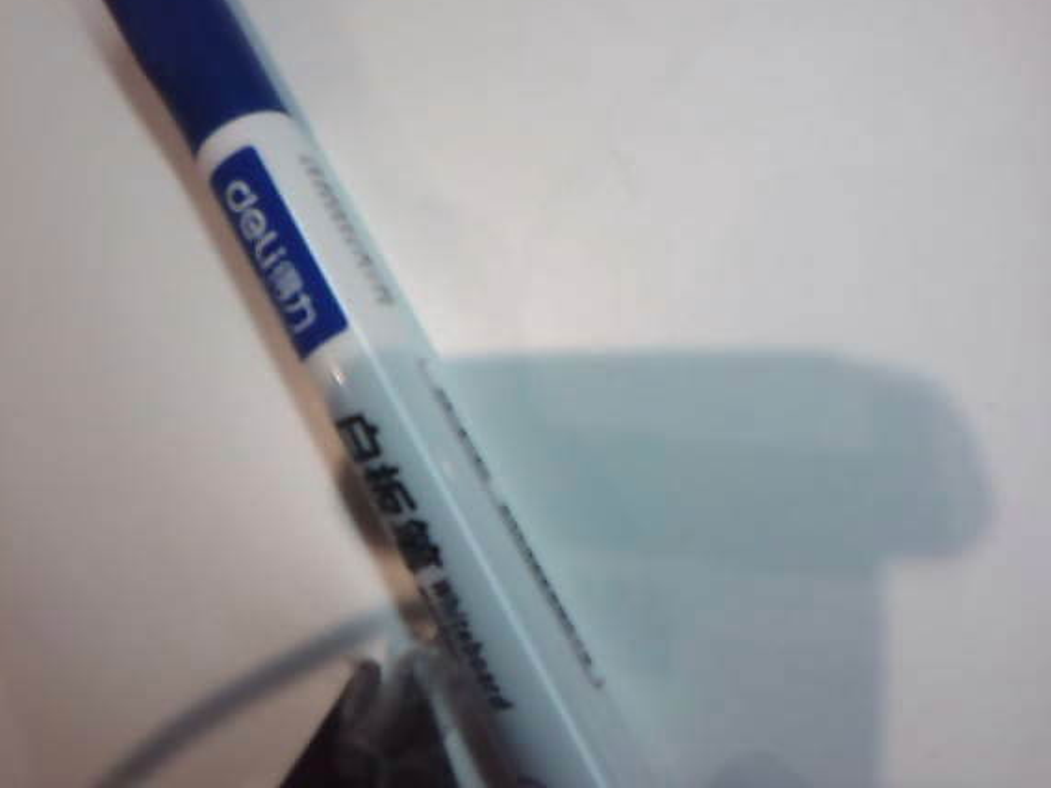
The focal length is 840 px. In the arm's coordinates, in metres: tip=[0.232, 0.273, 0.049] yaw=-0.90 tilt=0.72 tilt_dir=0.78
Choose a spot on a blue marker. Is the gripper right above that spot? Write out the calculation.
Blue marker: pixel (291, 288)
Going straight down, the gripper lands at: (414, 641)
Offset right in the image ≈ -0.014 m
Offset up in the image ≈ 0.045 m
Image right, in the arm's axes = (cos(yaw), sin(yaw)) = (cos(-0.90), sin(-0.90)) = (0.622, -0.783)
Image up, in the arm's axes = (-sin(yaw), cos(yaw)) = (0.783, 0.622)
Move = offset right × image right + offset up × image up = -0.014 × (0.622, -0.783) + 0.045 × (0.783, 0.622) = (0.027, 0.039) m
Goal = tip + move = (0.232, 0.273) + (0.027, 0.039) = (0.259, 0.312) m
Distance to move = √(0.027² + 0.039²) = 0.047 m
Lined up (within 0.02 m)? 0.047 ≥ 0.02, so no
